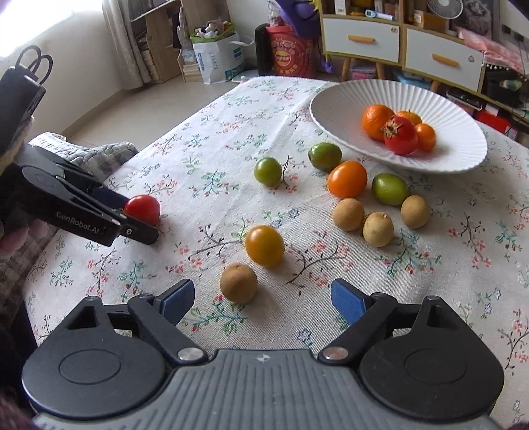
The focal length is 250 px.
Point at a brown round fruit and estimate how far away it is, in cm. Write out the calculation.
Pixel: (239, 283)
Endpoints: (221, 273), (256, 293)
Span in pixels = √((256 − 221)² + (293 − 273)²) = 40 px
Physical span ≈ 2.6 cm
Distance = focal length × physical span / span in pixels = 250 × 2.6 / 40 = 16.2 cm
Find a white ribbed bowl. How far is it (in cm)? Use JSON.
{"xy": [337, 99], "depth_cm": 27.0}
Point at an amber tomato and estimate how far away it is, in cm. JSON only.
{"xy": [264, 245], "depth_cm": 17.0}
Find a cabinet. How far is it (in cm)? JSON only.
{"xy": [397, 43], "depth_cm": 71.3}
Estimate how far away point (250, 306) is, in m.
0.165
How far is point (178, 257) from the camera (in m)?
0.201
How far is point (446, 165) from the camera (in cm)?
16.6
